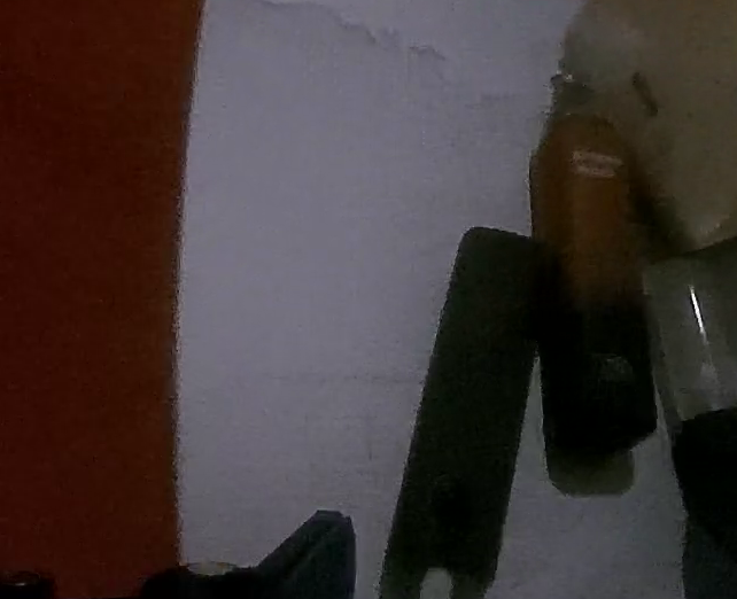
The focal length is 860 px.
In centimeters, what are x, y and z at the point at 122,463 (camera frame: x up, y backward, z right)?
(-4.5, -23.3, -7.1)

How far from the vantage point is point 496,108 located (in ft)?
0.865

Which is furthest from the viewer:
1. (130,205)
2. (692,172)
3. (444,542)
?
(130,205)

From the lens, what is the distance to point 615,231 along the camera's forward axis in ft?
0.741

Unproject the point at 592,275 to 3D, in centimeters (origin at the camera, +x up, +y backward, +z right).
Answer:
(0.6, -22.0, 5.9)

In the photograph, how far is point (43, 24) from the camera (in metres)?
0.292

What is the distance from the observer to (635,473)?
0.222 metres

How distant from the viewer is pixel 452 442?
0.199 metres

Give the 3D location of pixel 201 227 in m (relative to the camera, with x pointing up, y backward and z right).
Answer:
(0.020, -0.238, -0.047)

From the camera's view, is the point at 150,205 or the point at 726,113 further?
the point at 150,205

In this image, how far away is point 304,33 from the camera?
0.878 ft

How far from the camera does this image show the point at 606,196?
23.0 centimetres

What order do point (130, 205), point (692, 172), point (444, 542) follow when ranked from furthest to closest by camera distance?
point (130, 205), point (692, 172), point (444, 542)

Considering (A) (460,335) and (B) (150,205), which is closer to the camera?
(A) (460,335)

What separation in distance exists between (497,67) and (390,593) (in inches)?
6.53

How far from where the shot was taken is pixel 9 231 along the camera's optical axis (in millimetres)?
258

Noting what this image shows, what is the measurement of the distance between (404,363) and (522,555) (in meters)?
0.059

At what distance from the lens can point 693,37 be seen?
212 millimetres

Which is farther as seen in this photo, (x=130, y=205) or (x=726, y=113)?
(x=130, y=205)

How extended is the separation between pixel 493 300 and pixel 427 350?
2.6cm

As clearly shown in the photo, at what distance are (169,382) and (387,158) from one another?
91 mm

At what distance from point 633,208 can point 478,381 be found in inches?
3.39

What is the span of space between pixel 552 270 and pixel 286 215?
0.249 ft
